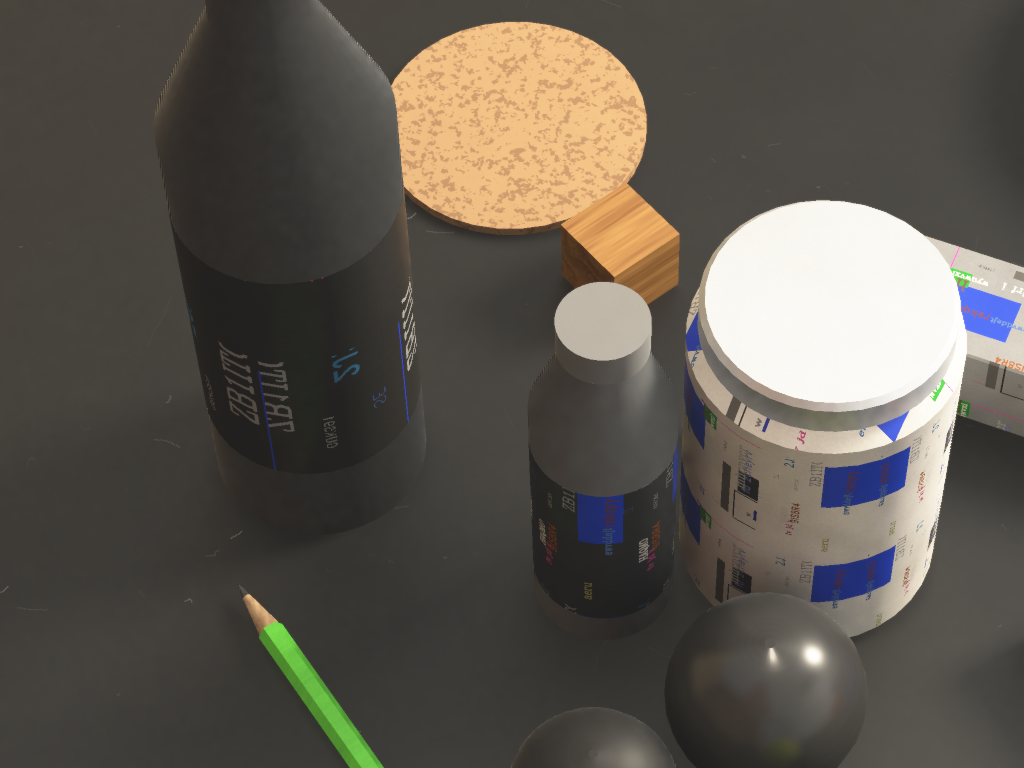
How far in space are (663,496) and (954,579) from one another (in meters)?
0.130

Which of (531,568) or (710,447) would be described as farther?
(531,568)

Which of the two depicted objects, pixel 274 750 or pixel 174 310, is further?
pixel 174 310

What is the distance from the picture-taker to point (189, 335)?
112.5 cm

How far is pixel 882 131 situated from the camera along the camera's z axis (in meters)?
1.172

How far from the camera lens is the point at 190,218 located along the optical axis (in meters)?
0.941

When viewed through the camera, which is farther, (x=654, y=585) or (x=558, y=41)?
(x=558, y=41)

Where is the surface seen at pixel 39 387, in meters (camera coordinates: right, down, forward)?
(-0.174, 0.001, 1.114)

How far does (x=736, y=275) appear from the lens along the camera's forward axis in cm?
95.5

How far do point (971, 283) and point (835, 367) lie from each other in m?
0.165

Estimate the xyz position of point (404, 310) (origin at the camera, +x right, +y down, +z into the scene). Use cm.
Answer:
(-3.6, -2.4, 100.6)

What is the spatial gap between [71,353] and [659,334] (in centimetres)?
21.8

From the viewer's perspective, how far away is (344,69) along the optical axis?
91.4cm

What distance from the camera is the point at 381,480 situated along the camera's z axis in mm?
1061

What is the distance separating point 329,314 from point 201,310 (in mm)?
46

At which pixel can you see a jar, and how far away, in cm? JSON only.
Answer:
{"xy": [819, 410], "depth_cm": 92.8}

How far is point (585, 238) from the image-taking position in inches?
43.60

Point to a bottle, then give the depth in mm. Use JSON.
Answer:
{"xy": [603, 468], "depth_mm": 957}

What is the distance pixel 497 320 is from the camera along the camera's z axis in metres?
1.126
